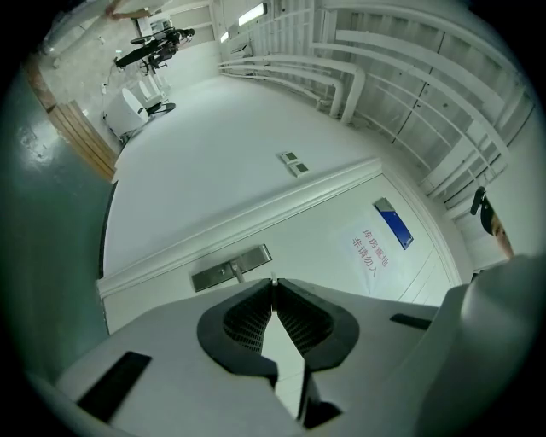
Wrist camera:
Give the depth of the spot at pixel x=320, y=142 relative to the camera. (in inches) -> 31.5 in.
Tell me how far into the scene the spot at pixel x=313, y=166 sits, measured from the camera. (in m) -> 0.690 m.
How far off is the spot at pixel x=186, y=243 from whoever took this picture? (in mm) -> 494 mm.
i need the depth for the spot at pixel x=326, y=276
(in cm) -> 44.9 cm.
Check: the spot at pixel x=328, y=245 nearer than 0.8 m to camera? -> Yes.
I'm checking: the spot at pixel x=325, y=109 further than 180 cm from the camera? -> No.
